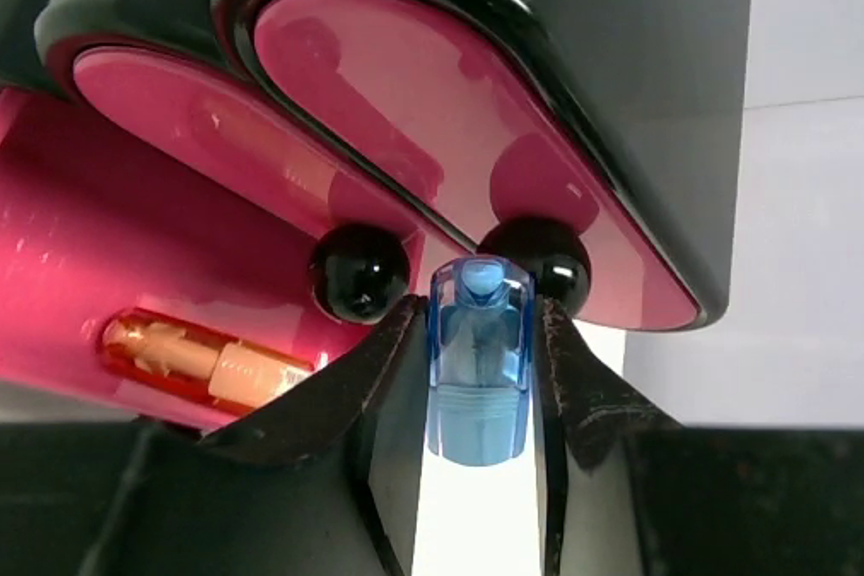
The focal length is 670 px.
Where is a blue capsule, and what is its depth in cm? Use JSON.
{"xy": [477, 352], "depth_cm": 13.1}
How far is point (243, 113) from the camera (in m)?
0.151
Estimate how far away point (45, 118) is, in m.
0.195
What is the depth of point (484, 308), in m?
0.129
